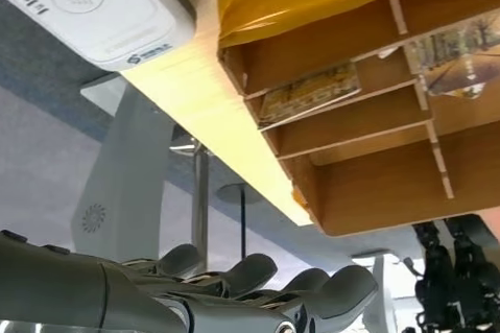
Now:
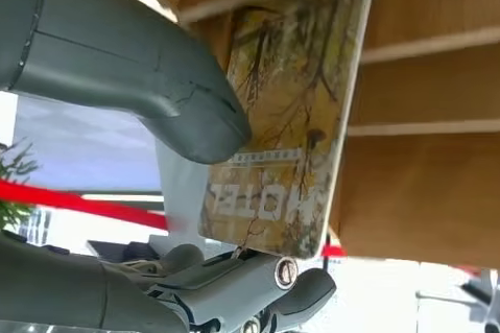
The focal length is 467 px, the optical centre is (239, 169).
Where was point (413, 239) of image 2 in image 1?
[354, 221]
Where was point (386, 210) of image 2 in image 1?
[335, 209]
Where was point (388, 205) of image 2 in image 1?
[336, 206]
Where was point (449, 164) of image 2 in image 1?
[366, 176]
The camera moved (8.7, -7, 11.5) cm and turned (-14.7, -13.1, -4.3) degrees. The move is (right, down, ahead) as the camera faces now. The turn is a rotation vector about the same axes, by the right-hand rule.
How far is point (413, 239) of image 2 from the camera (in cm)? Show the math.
In image 1: (354, 221)
Lens distortion: small
Without the rotation = (354, 221) rotated by (14.7, 13.1, 4.3) degrees = (477, 113)
Parallax in y = 113 - 239 = -126 px
Pixels from centre = 113 - 169 = -56 px
Depth = (focal length * move down - pixels from centre * move ahead) / parallax = (467 * (-7) - (-56) * 11.5) / (-126) = (-3269 - (-644)) / (-126) = -2625 / (-126) = 20.8 cm
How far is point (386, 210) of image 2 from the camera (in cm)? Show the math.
In image 1: (335, 209)
Lens distortion: small
Without the rotation = (335, 209) rotated by (14.7, 13.1, 4.3) degrees = (457, 98)
Parallax in y = 98 - 210 = -112 px
Pixels from centre = 98 - 169 = -71 px
Depth = (focal length * move down - pixels from centre * move ahead) / parallax = (467 * (-7) - (-71) * 11.5) / (-112) = (-3269 - (-816.5)) / (-112) = -2452.5 / (-112) = 21.9 cm
